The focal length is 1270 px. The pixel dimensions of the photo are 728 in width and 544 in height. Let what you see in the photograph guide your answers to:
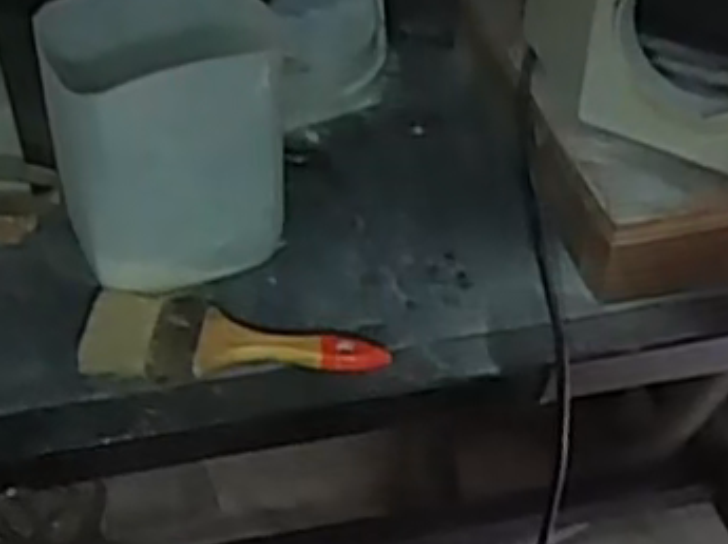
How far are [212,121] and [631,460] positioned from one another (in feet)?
2.849

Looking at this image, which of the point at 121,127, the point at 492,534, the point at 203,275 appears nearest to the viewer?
the point at 121,127

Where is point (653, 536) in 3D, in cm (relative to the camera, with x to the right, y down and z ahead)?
(34.1, 31.5, 154.5)

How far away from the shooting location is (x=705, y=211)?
83.7 cm

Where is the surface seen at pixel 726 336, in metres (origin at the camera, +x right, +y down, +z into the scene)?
(0.236, 0.042, 0.857)

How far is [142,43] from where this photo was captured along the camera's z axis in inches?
33.60

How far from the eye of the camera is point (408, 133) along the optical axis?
1.027m

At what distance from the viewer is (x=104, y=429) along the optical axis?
0.782 meters

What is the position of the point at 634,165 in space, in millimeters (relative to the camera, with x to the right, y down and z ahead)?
(178, -71, 866)

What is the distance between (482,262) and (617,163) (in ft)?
0.371

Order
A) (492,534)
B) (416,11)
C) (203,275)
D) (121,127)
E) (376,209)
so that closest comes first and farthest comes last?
(121,127) → (203,275) → (376,209) → (416,11) → (492,534)

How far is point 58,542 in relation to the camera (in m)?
1.508

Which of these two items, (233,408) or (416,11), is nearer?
(233,408)

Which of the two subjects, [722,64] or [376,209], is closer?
[722,64]

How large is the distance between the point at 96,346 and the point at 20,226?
12.6 cm

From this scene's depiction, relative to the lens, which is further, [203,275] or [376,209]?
[376,209]

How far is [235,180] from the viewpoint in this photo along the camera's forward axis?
822 mm

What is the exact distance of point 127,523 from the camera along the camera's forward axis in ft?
5.028

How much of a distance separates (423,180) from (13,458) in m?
0.396

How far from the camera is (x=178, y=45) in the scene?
855 mm

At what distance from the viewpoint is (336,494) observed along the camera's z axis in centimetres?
160.5

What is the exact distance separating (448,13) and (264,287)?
332 mm

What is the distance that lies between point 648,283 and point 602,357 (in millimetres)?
70
